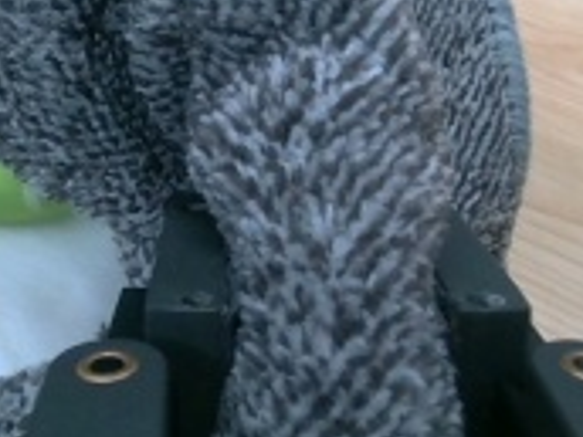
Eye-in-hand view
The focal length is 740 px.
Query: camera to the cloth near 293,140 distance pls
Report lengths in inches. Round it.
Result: That's 3 inches.
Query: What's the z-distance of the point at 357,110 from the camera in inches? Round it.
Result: 3 inches, roughly.
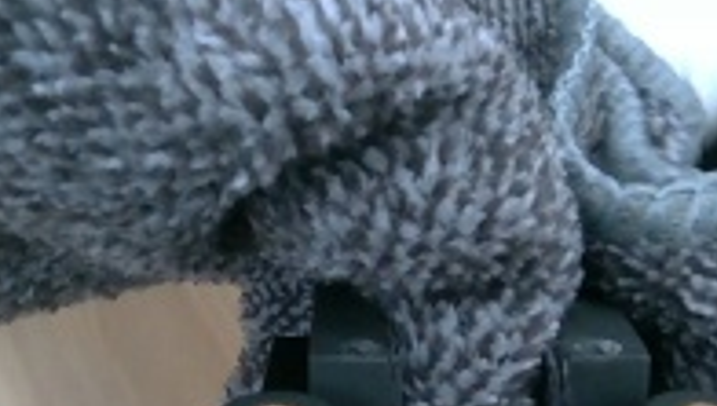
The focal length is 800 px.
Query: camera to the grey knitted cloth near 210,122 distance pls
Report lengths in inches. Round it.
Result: That's 3 inches.
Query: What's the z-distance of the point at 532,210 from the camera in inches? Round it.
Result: 3 inches, roughly.
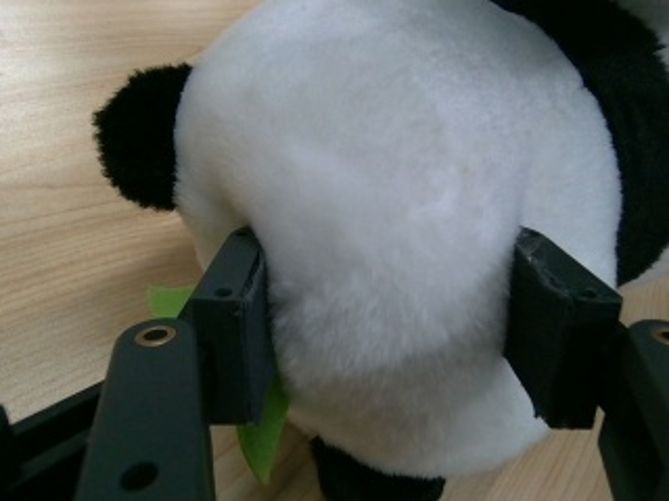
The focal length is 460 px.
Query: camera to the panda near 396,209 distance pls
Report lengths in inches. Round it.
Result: That's 4 inches.
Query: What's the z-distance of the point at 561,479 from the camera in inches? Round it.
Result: 7 inches, roughly.
